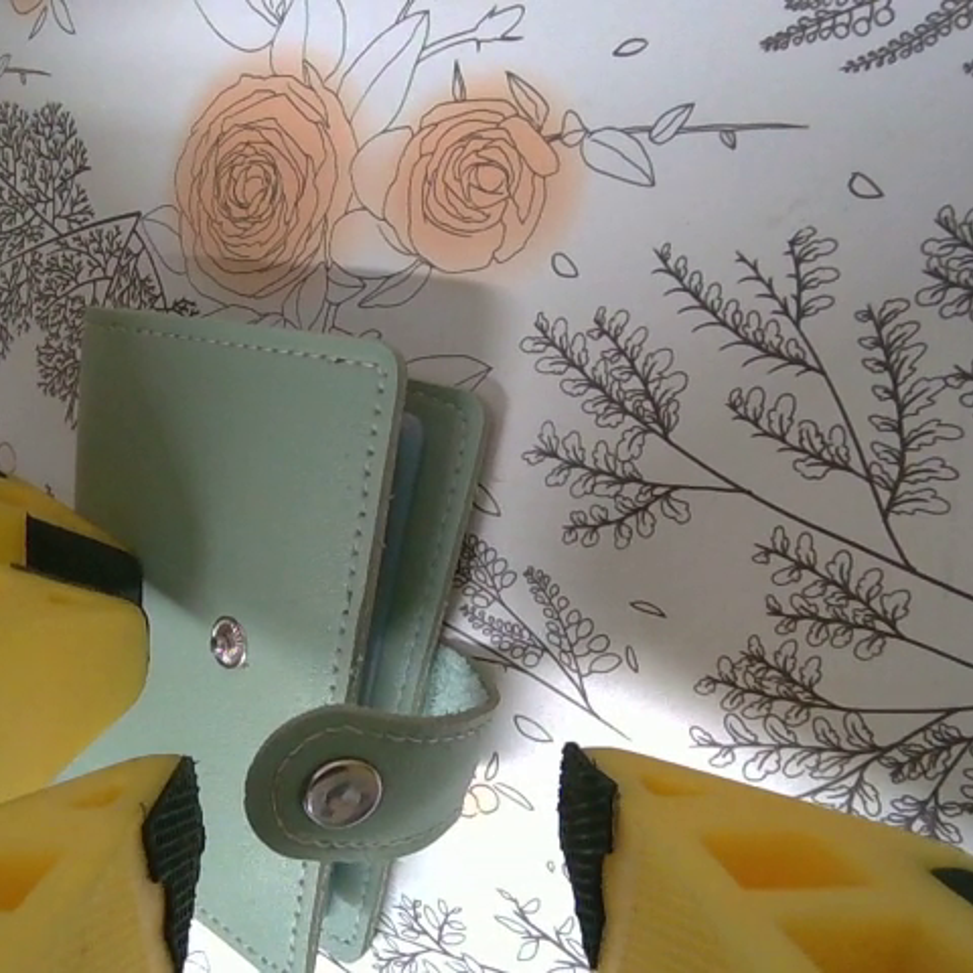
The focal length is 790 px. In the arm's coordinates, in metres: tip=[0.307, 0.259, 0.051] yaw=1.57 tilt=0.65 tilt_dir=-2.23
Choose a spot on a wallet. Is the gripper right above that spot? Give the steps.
Wallet: pixel (286, 485)
Spot straight below the gripper: (444, 739)
Gap right in the picture ≈ -0.027 m
Gap up in the picture ≈ 0.034 m
Picture right, in the arm's axes = (cos(yaw), sin(yaw)) = (cos(1.57), sin(1.57)) = (0.001, 1.000)
Picture up, in the arm's axes = (-sin(yaw), cos(yaw)) = (-1.000, 0.001)
Move = gap right * picture right + gap up * picture up = -0.027 * (0.001, 1.000) + 0.034 * (-1.000, 0.001) = (-0.034, -0.027) m
New position = tip + move = (0.307, 0.259) + (-0.034, -0.027) = (0.273, 0.232) m
Length of the move = sqrt((-0.034)^2 + (-0.027)^2) = 0.043 m
Lined up (within 0.02 m)? 0.043 >= 0.02, so no
